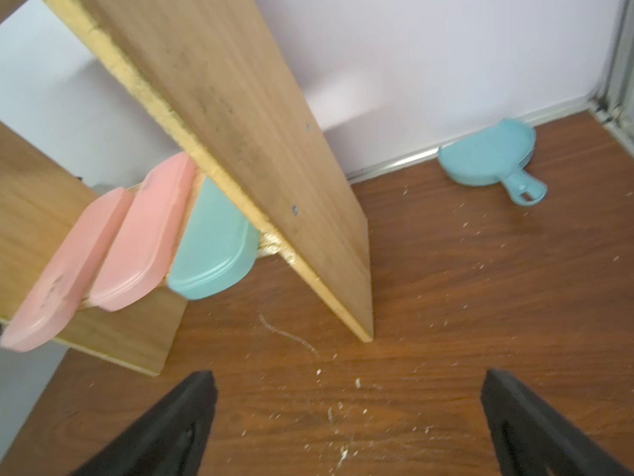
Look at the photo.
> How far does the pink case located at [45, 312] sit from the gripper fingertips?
14.7 inches.
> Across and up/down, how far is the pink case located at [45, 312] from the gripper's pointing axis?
Left by 12.2 inches, down by 4.9 inches.
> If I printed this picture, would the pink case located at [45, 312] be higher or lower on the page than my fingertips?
Higher.
